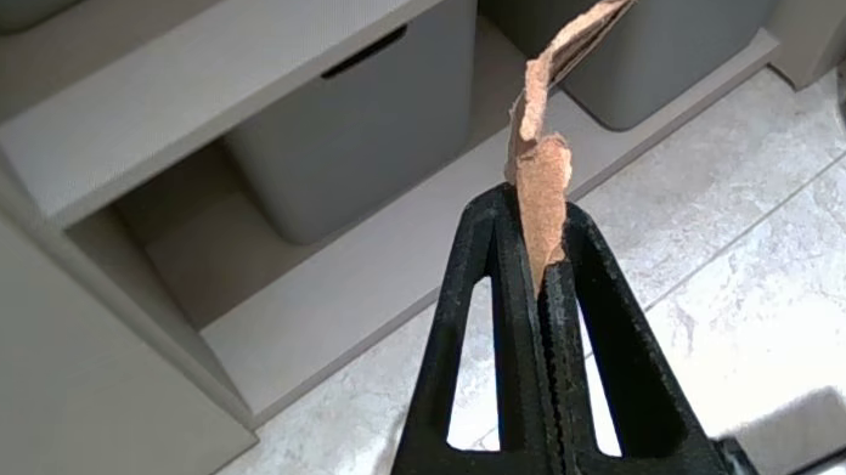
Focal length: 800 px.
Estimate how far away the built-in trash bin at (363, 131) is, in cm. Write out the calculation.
Real size ≈ 23.3 cm
Edge pixels: (256, 198), (472, 64)
Size in the image = sqrt((472 - 256)^2 + (198 - 64)^2) = 254 px
Depth = focal length * real size / size in the image = 800 * 23.3 / 254 = 73.4 cm
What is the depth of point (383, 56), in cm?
64.3
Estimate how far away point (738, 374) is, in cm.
80.9
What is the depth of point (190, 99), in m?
0.438
